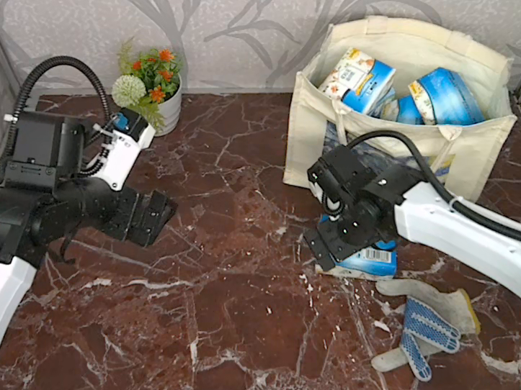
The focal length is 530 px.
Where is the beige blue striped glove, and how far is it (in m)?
(440, 319), 0.871 m
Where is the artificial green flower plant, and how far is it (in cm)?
(145, 82), 105.5 cm
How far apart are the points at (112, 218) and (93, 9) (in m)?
0.62
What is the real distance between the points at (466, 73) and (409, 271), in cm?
36.7
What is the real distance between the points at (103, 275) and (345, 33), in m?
0.61
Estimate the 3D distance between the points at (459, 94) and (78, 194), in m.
0.64
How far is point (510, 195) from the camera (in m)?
1.05
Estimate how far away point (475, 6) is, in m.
1.11
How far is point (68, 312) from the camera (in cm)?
90.6
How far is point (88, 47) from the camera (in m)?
1.17
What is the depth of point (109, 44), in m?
1.17
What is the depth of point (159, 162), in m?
1.11
